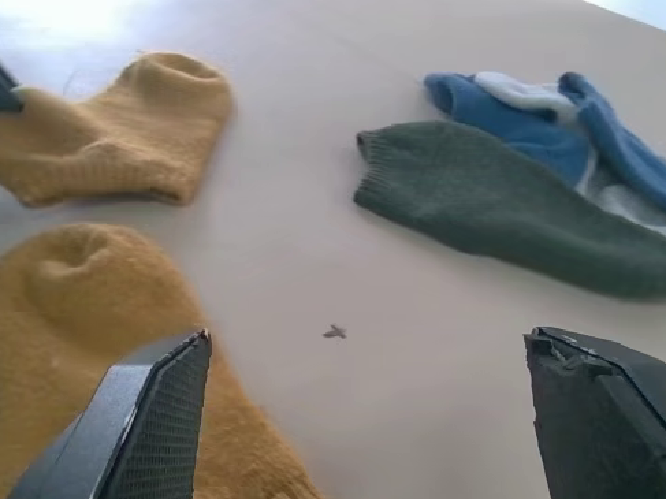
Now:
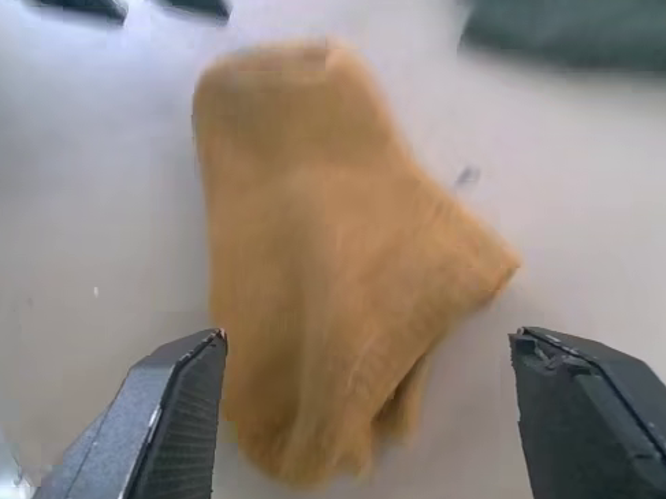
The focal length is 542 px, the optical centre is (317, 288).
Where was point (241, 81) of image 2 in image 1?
moved
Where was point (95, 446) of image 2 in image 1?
on the gripper
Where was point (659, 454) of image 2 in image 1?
on the gripper
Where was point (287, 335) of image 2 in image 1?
hidden
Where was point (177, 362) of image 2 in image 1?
on the gripper
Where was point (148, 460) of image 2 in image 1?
on the gripper
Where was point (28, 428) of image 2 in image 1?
out of view
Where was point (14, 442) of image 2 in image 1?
out of view
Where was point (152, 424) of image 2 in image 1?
on the gripper
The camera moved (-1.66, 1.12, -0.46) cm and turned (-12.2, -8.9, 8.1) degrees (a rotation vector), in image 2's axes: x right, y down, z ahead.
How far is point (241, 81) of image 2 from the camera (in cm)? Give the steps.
In image 1: it moved, so can't triangulate
Depth: about 20.2 cm
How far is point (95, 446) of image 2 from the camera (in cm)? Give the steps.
In image 1: it moves with the camera, so can't triangulate
Depth: about 6.5 cm
